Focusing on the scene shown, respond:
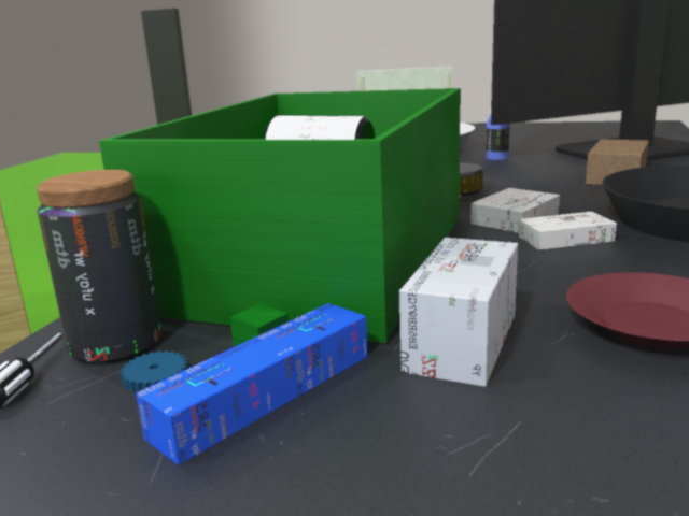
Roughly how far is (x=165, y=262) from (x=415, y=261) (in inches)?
9.38

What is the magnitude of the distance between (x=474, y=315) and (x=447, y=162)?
0.34m

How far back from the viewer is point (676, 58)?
1202 millimetres

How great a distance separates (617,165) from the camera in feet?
3.24

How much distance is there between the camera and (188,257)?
22.67 inches

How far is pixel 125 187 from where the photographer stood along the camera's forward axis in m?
0.51

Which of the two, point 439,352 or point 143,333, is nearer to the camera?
point 439,352

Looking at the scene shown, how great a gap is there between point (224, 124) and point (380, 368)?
1.292 ft

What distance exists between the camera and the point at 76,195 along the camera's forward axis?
481 millimetres

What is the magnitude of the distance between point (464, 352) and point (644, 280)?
0.24 meters

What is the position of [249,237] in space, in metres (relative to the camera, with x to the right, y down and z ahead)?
(-0.082, -0.018, 0.548)

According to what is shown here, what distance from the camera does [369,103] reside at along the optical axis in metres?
0.86

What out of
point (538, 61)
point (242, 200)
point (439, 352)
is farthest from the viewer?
point (538, 61)

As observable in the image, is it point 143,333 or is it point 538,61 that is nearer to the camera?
point 143,333

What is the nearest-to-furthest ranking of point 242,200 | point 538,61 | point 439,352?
point 439,352
point 242,200
point 538,61

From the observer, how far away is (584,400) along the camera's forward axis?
45.3cm

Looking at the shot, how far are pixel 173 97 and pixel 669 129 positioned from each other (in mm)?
1769

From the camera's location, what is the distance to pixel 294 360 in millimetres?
460

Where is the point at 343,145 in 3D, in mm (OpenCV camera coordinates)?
(-1, -87, 493)

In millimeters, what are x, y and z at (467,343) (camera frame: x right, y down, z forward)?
(89, 62, 467)

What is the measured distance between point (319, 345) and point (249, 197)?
144 mm

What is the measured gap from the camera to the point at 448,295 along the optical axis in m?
0.46

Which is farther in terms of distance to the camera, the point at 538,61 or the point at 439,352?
the point at 538,61
